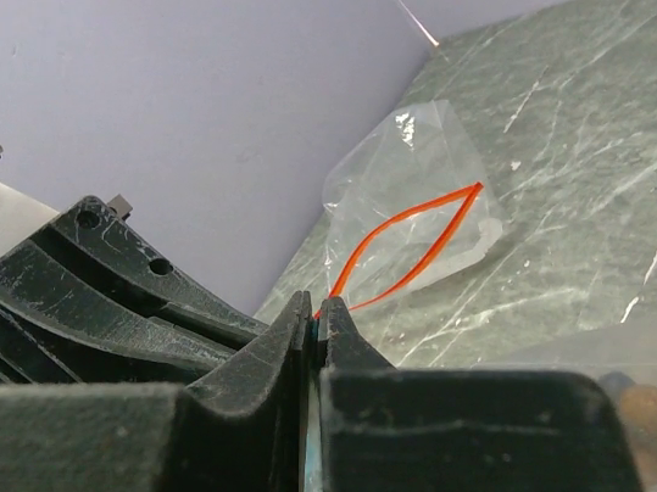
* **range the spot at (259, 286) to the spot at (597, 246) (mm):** 521
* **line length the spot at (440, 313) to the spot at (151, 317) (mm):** 355
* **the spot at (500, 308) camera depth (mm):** 424
